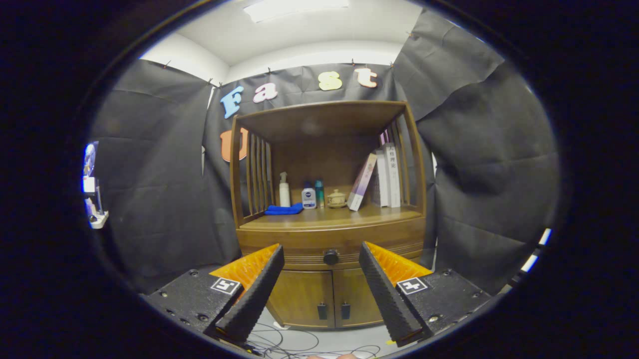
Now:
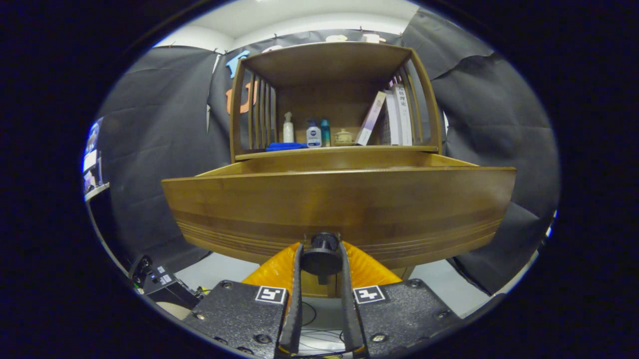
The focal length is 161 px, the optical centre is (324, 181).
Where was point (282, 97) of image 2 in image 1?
[277, 153]
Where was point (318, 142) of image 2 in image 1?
[313, 203]
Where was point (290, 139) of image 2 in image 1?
[287, 201]
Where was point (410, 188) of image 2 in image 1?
hidden
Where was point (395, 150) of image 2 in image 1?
[384, 223]
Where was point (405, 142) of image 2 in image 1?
[394, 204]
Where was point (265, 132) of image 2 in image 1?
[263, 190]
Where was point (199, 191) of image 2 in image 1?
hidden
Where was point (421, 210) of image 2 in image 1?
hidden
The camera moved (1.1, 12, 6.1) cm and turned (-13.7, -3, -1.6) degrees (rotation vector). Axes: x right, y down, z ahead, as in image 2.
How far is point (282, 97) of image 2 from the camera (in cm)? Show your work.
Same point in image 1: (277, 153)
Lens distortion: too large to triangulate
Depth by eye ≈ 63.8 cm
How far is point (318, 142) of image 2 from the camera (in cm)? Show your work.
Same point in image 1: (313, 203)
Lens distortion: too large to triangulate
Depth by eye ≈ 64.6 cm
